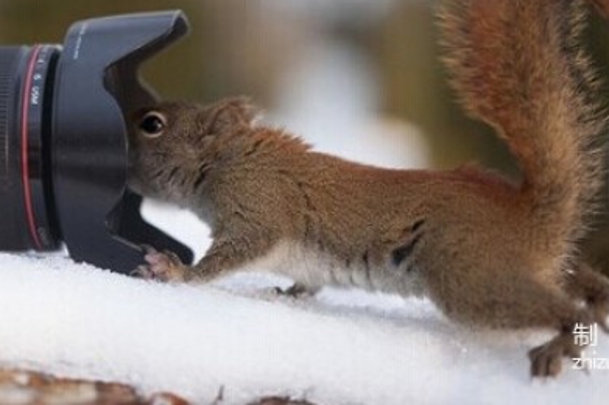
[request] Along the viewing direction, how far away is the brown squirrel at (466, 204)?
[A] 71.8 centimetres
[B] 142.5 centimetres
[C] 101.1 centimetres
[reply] [A] 71.8 centimetres
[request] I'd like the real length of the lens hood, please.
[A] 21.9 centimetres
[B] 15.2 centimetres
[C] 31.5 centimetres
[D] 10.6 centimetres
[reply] [D] 10.6 centimetres
